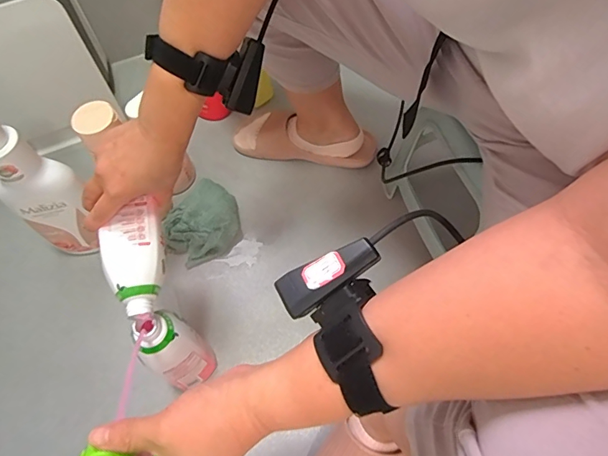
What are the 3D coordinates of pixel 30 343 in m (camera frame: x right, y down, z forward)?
(-0.413, 0.174, 0.663)

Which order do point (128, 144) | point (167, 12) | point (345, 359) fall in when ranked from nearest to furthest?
1. point (345, 359)
2. point (167, 12)
3. point (128, 144)

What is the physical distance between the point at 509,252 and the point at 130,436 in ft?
0.800

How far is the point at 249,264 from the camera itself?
70.5 cm

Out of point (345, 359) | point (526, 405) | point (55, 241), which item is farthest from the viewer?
point (55, 241)

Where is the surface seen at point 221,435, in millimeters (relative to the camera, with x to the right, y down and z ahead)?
(-49, 123, 262)

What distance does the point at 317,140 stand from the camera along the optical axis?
0.714 metres

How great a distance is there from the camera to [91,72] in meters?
0.721

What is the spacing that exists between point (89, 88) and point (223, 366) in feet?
1.686

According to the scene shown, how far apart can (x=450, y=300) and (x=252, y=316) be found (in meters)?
0.477

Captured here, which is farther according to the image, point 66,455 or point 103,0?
point 103,0

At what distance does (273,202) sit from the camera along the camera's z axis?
0.761 meters

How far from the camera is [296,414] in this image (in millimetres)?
250

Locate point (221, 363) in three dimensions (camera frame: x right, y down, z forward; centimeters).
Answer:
(-11.7, 19.3, 62.5)

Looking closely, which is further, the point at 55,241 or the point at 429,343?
the point at 55,241

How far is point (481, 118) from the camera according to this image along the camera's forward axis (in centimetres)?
36.2

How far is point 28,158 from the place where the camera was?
537 mm

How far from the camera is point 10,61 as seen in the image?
66.6cm

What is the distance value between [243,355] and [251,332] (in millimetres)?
35

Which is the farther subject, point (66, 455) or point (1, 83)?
point (1, 83)

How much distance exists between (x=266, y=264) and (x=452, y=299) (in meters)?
0.505

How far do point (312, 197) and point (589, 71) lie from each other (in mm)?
574

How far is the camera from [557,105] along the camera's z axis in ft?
0.705
